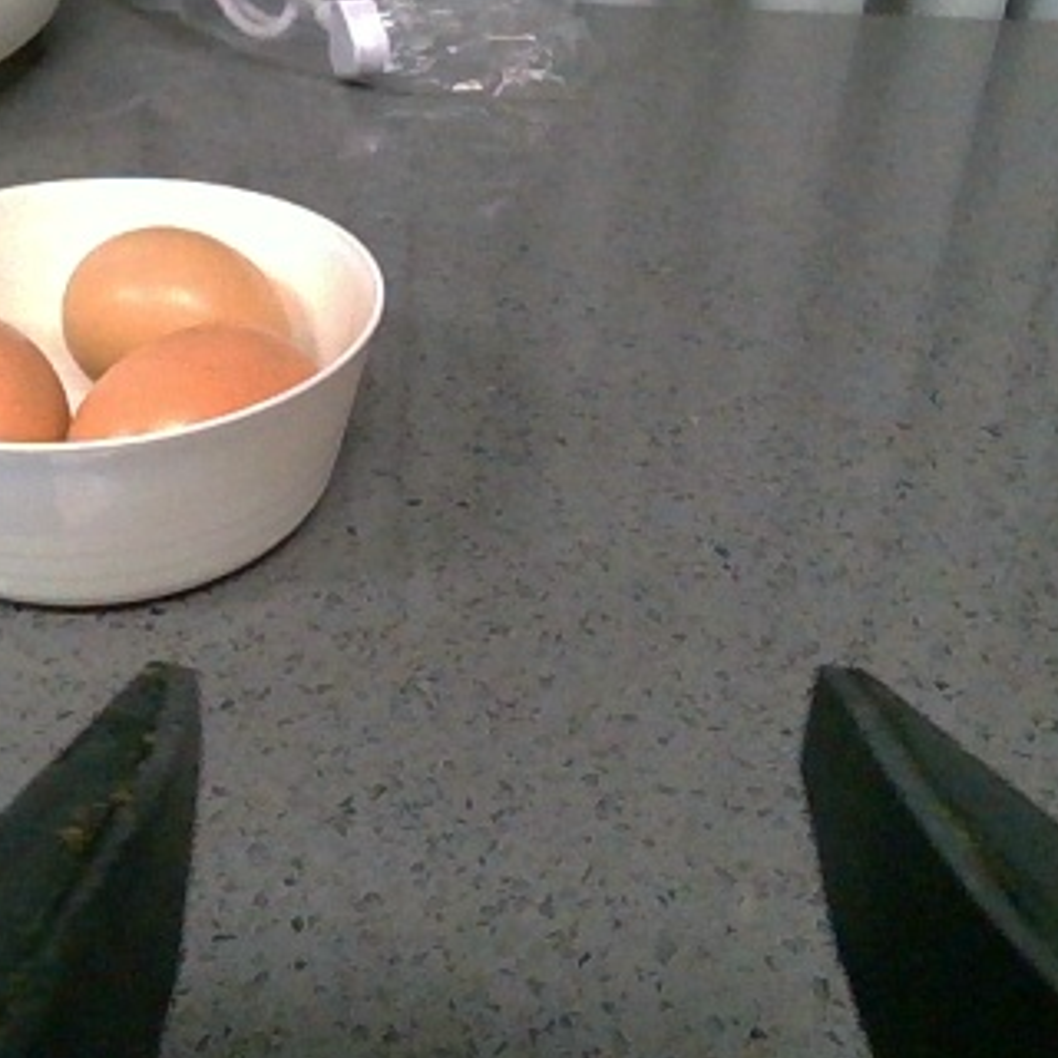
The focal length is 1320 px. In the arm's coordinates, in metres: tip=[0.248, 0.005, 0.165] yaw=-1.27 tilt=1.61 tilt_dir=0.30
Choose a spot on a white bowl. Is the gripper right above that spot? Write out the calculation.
White bowl: pixel (153, 514)
Where the gripper would land: below the image
Error right in the image ≈ -0.048 m
Error up in the image ≈ 0.120 m
Image right, in the arm's axes = (cos(yaw), sin(yaw)) = (cos(-1.27), sin(-1.27)) = (0.296, -0.955)
Image up, in the arm's axes = (-sin(yaw), cos(yaw)) = (0.955, 0.296)
Move = error right × image right + error up × image up = -0.048 × (0.296, -0.955) + 0.120 × (0.955, 0.296) = (0.100, 0.081) m
Target = tip + move = (0.248, 0.005) + (0.100, 0.081) = (0.348, 0.086) m
Distance to move = √(0.100² + 0.081²) = 0.129 m
Lined up (within 0.02 m)? 0.129 ≥ 0.02, so no
